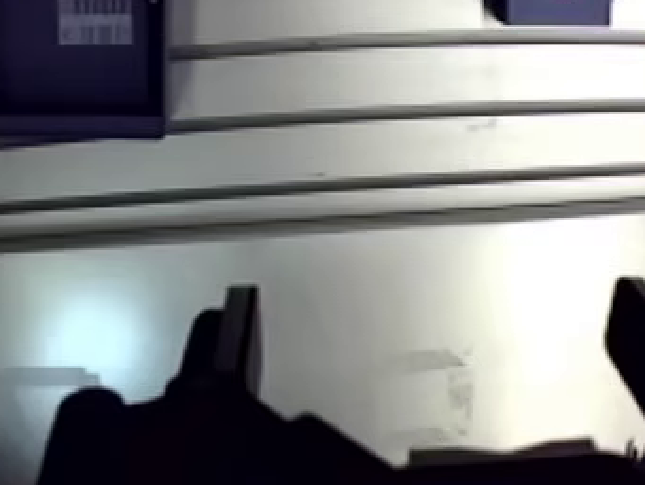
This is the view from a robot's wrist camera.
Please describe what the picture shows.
The picture shows a dark two-fingered gripper over a pale surface with long grooves, with dark blue objects near the top edge.
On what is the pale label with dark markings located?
On the dark blue object at the upper left.
Which has the lower depth value, point 330,368 or the dark blue tray @ 70,80?
The dark blue tray @ 70,80, I think.
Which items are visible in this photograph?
A dark gripper, a pale grooved surface, and two dark blue objects, one bearing a pale label, are visible.
